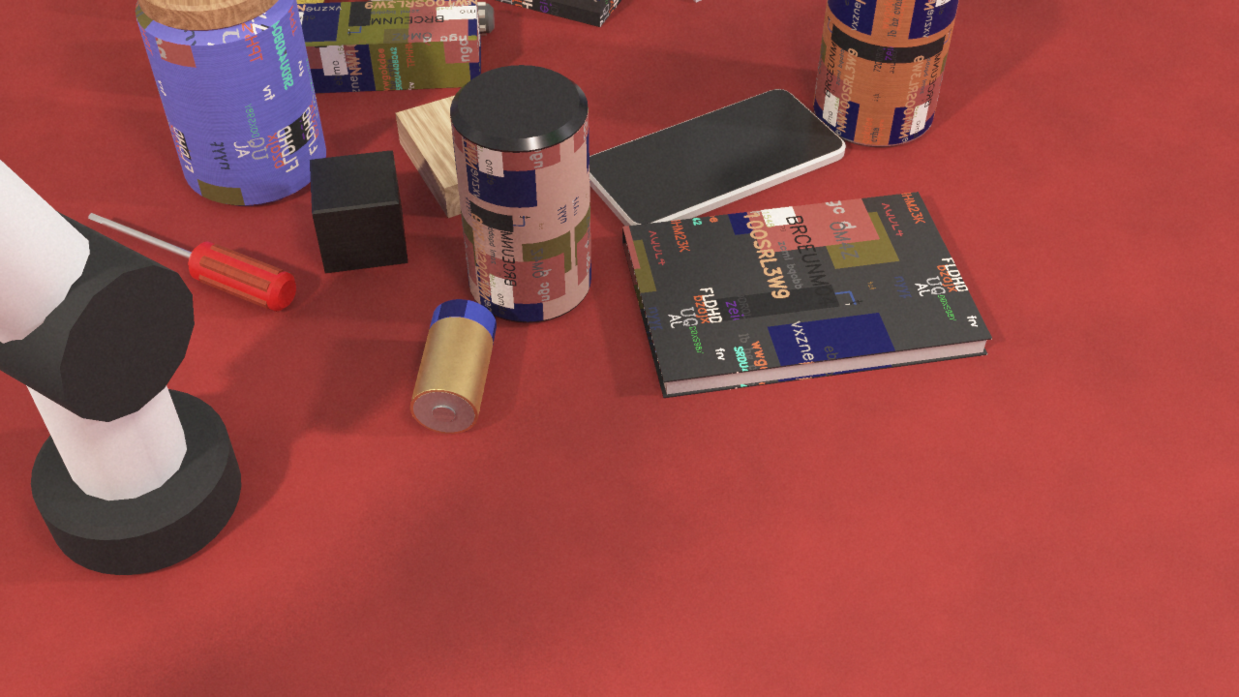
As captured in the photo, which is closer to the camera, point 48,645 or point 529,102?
point 48,645

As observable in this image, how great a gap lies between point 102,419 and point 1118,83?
646mm

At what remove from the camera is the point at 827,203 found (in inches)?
29.62

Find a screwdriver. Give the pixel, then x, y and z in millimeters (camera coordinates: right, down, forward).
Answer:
(226,270), at (-206, -41, 703)

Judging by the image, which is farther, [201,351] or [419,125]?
[419,125]

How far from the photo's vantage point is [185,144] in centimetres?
74.0

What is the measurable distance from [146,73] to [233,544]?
0.384 meters

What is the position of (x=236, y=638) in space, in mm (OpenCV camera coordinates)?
(-165, 125, 577)

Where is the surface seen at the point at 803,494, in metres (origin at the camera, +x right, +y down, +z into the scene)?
(0.087, 0.069, 0.630)

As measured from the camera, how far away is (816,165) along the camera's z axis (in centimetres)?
78.8

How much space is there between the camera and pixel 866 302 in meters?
0.699

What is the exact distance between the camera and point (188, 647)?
0.574m

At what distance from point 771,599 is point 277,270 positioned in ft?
1.015

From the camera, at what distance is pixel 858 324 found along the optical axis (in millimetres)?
688

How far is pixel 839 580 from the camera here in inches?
23.54

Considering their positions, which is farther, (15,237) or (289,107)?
(289,107)

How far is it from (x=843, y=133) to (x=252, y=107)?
34.3 cm

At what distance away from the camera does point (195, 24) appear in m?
0.677

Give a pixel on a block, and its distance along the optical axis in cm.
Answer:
[357, 211], 70.3 cm
